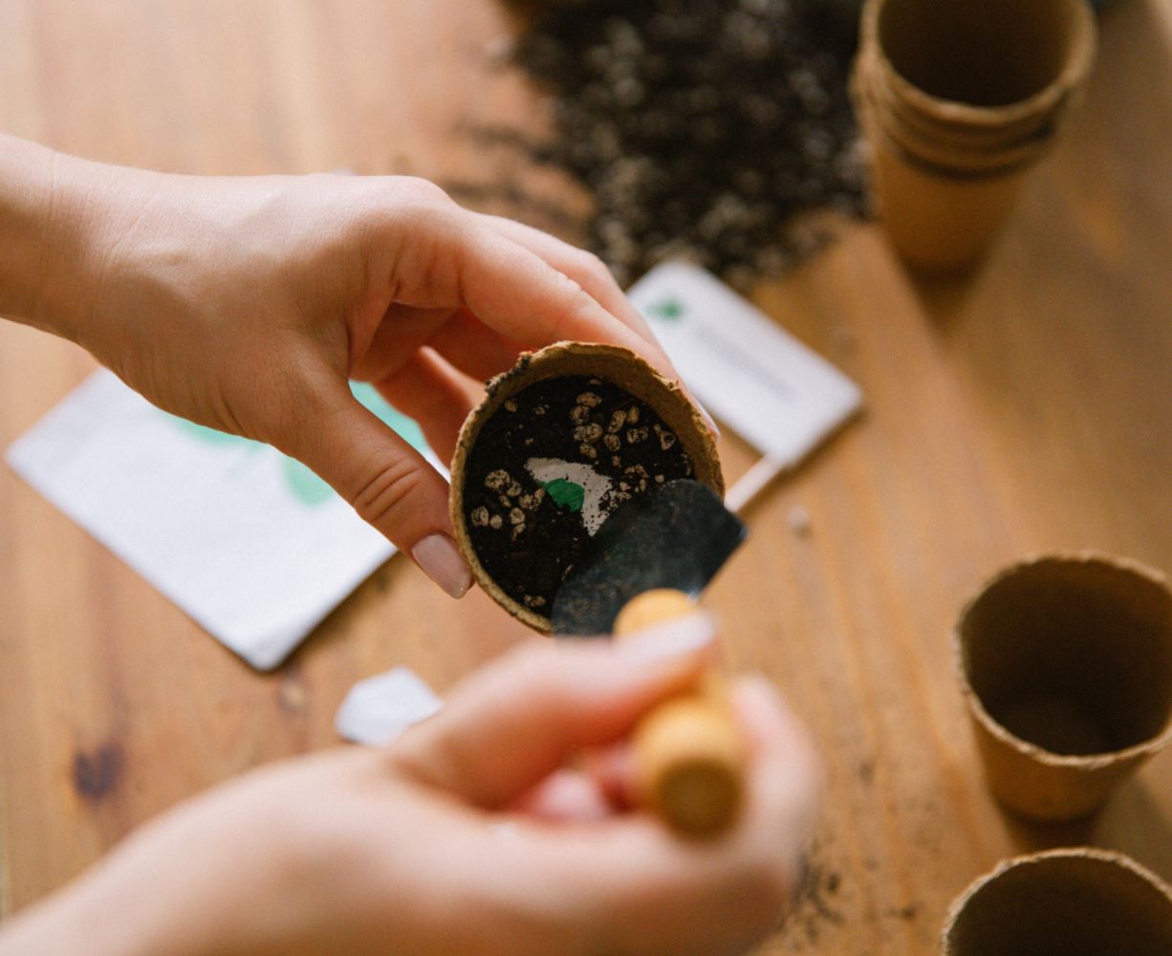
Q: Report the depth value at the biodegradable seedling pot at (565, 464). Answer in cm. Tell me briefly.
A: About 37 centimetres from the camera.
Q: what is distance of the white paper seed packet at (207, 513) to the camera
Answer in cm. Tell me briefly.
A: Roughly 49 centimetres from the viewpoint.
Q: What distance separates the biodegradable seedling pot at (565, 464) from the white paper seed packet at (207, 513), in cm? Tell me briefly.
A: Looks like 16 centimetres.
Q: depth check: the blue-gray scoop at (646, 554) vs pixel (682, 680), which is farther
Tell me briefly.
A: the blue-gray scoop at (646, 554)
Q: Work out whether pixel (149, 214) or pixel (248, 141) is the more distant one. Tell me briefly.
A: Pixel (248, 141) is more distant.
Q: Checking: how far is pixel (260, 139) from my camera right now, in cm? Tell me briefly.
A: It's about 55 centimetres away.
